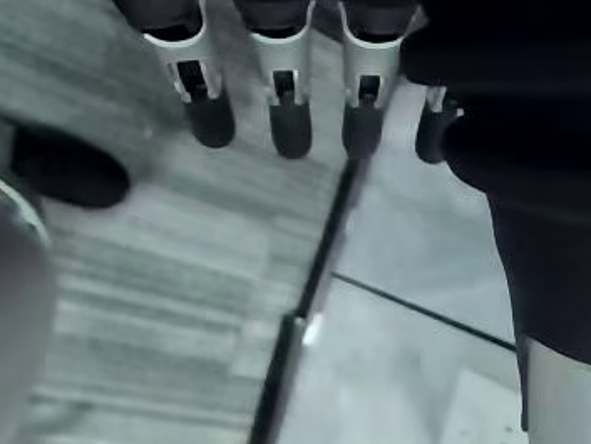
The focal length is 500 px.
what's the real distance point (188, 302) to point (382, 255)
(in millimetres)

286mm

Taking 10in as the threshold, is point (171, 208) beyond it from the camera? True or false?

true

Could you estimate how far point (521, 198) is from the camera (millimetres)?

66mm

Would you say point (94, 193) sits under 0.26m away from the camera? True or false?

false

